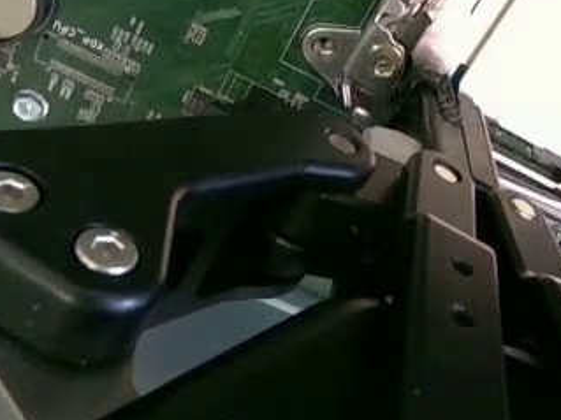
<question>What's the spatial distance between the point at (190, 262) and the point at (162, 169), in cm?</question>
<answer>1.5 centimeters</answer>
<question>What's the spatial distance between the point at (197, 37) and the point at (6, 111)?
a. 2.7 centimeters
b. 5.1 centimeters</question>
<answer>b. 5.1 centimeters</answer>
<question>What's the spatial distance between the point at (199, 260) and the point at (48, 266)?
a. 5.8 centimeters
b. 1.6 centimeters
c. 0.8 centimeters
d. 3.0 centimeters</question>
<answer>d. 3.0 centimeters</answer>
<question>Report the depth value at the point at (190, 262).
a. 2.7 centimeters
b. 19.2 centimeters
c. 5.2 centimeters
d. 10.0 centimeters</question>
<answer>d. 10.0 centimeters</answer>
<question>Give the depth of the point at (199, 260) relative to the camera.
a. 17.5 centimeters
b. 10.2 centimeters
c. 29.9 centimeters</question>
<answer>b. 10.2 centimeters</answer>
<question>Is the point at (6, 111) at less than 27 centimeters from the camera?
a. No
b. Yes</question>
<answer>b. Yes</answer>
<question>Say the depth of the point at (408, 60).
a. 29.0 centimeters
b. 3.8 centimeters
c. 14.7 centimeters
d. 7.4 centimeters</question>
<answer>c. 14.7 centimeters</answer>
